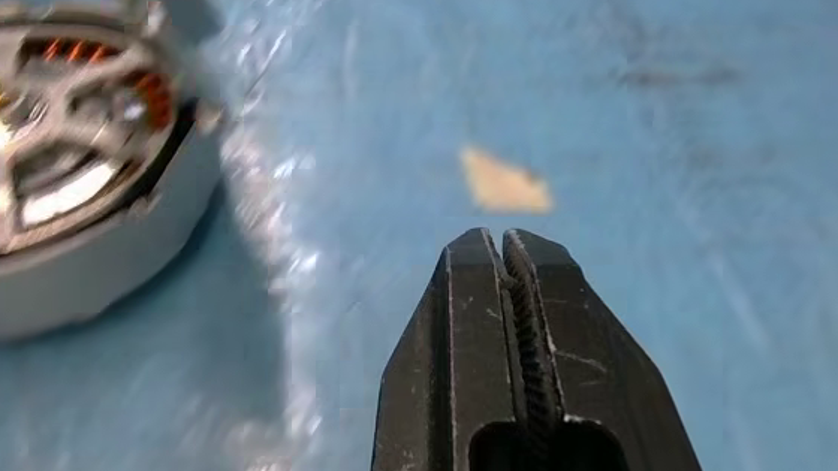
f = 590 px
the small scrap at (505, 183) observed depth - 18.4 centimetres
